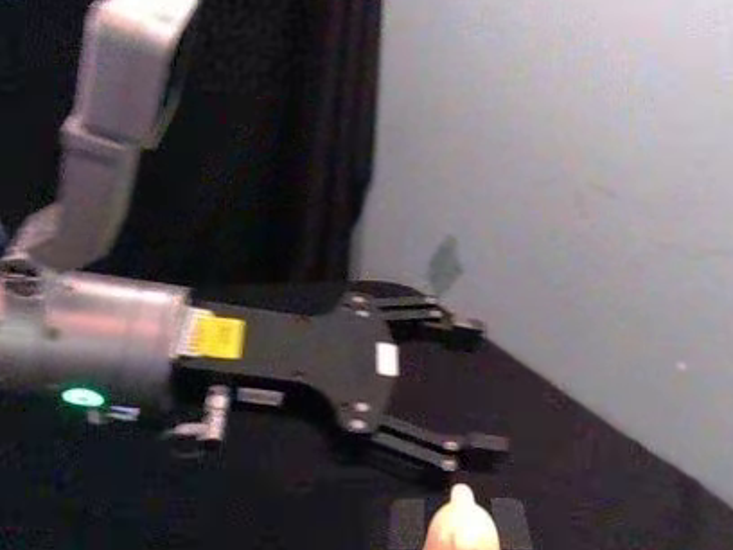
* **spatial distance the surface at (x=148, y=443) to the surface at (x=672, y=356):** 15.3 inches
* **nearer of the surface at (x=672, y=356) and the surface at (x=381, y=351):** the surface at (x=381, y=351)
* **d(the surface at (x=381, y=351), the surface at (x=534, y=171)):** 15.2 inches
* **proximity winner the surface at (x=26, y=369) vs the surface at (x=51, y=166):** the surface at (x=26, y=369)
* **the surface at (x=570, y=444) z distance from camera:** 21.1 inches
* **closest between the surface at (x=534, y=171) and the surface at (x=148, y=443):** the surface at (x=148, y=443)
